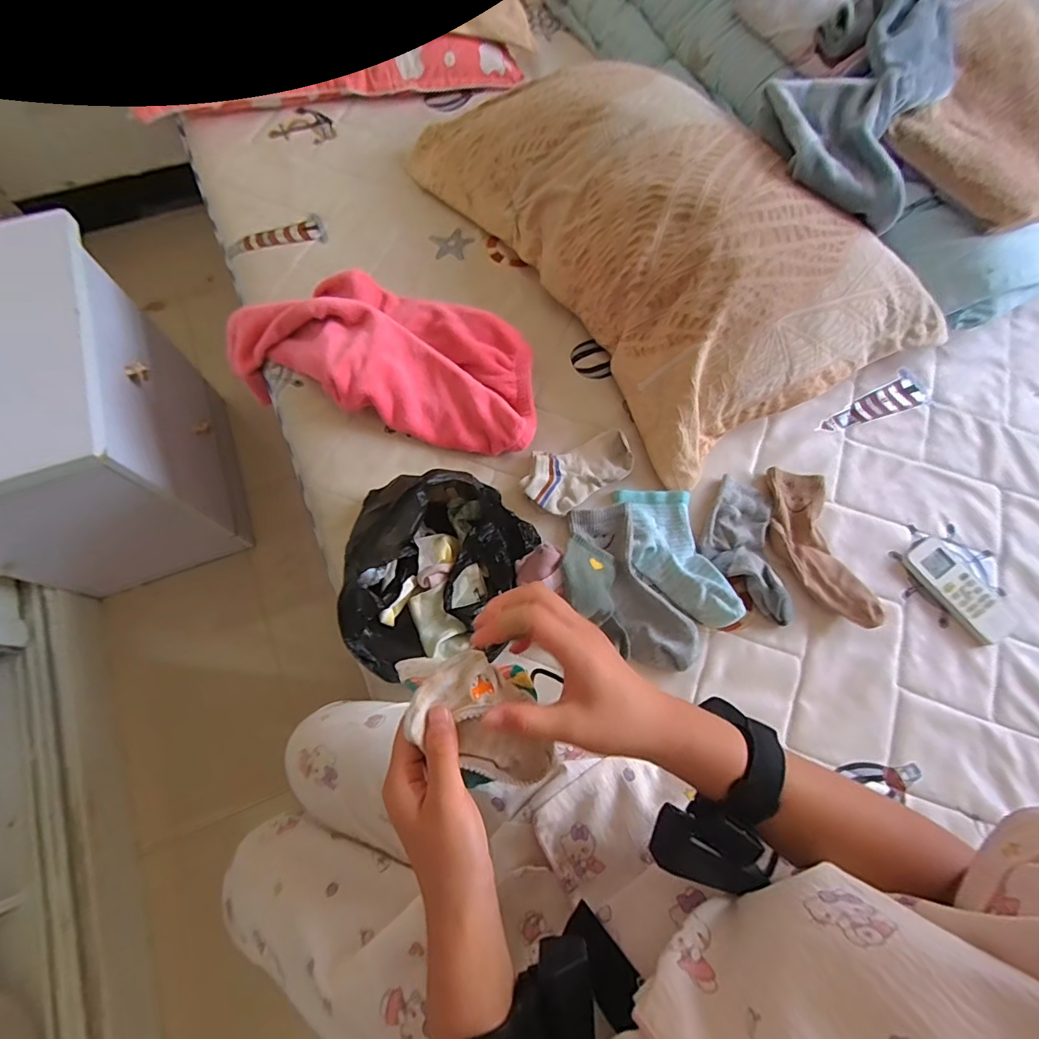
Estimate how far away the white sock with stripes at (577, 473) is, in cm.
63.1
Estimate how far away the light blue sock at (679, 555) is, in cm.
58.0
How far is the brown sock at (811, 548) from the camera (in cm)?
60.4
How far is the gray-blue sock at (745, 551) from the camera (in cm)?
59.5
